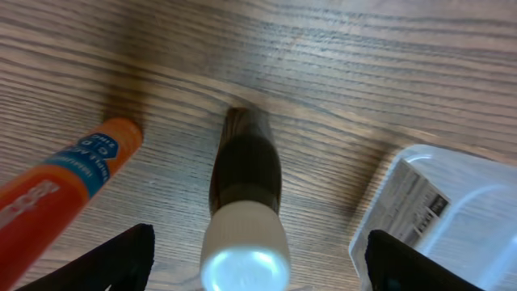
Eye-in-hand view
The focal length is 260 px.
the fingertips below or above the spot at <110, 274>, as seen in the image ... above
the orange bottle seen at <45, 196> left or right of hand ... left
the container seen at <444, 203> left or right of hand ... right
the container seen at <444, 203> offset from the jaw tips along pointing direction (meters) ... 0.036
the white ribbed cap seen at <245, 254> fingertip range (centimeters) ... 2.0
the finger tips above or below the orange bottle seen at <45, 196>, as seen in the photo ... below
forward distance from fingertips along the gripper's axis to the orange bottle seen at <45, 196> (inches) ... 0.4
